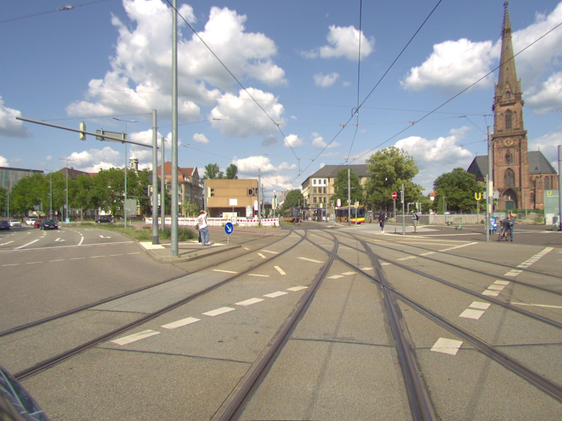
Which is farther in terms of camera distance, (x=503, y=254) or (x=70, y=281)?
(x=503, y=254)

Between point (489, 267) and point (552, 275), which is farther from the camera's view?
point (489, 267)

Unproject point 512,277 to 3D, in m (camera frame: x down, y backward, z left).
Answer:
(1.56, -8.25, -5.50)

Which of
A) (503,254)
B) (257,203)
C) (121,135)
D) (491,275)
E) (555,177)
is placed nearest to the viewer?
(491,275)

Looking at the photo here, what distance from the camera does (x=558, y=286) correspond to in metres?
7.21

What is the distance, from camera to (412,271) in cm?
938

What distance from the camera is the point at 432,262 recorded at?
11.2m

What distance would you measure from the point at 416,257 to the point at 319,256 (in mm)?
3505

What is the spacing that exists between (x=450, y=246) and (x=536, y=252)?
381 centimetres

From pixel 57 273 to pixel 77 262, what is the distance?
299cm

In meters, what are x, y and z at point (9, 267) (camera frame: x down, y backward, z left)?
(1.98, -12.50, 9.58)

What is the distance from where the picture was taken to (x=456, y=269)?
31.4 ft

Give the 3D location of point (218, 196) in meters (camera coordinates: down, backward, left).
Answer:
(-2.33, -60.34, 10.70)

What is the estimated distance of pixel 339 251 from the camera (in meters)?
15.4

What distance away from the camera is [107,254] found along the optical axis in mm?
15872

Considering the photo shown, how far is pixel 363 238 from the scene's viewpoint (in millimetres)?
25057

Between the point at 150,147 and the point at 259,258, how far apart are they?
33.5 feet

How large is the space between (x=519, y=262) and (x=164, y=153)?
22.6m

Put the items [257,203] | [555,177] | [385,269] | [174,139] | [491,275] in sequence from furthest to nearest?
[257,203] > [555,177] > [174,139] > [385,269] > [491,275]

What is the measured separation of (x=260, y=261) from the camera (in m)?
12.1

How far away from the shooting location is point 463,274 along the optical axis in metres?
8.84

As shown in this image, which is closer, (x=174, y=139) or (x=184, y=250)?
(x=174, y=139)

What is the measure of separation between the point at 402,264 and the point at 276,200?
3630 centimetres
